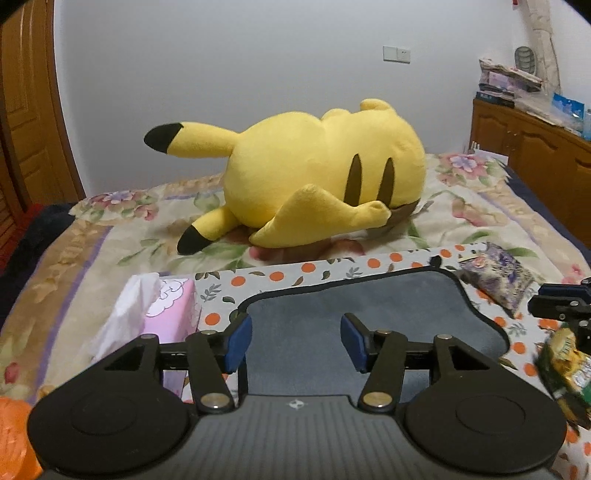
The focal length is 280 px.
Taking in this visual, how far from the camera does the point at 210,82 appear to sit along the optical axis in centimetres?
117.8

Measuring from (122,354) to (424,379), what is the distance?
0.845 feet

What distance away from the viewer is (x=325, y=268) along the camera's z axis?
1.355 feet

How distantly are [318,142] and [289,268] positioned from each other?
0.219 meters

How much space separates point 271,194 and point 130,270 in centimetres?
30.8

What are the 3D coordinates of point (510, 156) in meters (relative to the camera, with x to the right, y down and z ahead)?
(1.224, -0.571, 1.154)

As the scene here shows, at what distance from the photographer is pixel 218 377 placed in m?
0.070

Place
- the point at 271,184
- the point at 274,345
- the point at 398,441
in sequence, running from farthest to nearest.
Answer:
1. the point at 271,184
2. the point at 274,345
3. the point at 398,441

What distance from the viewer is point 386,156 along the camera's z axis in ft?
1.435

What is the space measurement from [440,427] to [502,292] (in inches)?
14.88

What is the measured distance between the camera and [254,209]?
445mm

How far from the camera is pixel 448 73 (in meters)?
1.228

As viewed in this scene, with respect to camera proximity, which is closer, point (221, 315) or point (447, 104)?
point (221, 315)

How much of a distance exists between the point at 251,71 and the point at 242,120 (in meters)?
0.277

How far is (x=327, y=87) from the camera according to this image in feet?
4.181

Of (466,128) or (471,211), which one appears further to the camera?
(466,128)

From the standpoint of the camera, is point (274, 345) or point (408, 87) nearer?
point (274, 345)

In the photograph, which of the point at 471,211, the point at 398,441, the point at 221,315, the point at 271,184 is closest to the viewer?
the point at 398,441

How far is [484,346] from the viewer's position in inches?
9.62

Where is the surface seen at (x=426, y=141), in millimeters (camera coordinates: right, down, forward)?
(817, -727, 1505)

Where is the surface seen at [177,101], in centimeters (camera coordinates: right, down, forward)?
(-65.0, -82.9, 120.1)

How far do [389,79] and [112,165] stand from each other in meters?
1.712

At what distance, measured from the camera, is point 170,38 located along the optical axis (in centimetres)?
97.7
